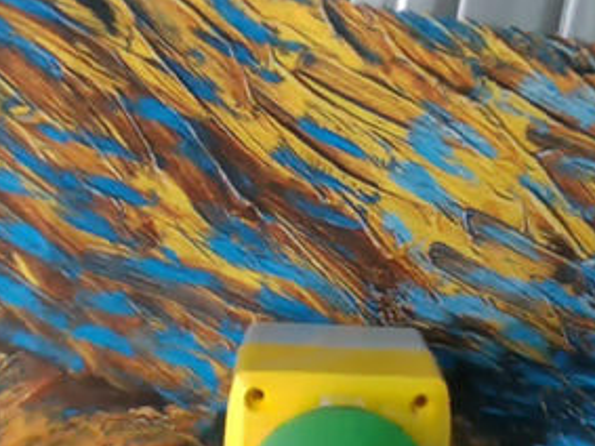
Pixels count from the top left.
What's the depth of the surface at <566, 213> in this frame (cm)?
About 36.1 cm
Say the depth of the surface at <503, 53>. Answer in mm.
About 353 mm
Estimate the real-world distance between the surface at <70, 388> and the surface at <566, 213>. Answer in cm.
About 20.3 cm
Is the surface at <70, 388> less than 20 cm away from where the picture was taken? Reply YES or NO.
NO
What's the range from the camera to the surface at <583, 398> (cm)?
About 37.1 cm
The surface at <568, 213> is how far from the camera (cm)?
About 36.1 cm
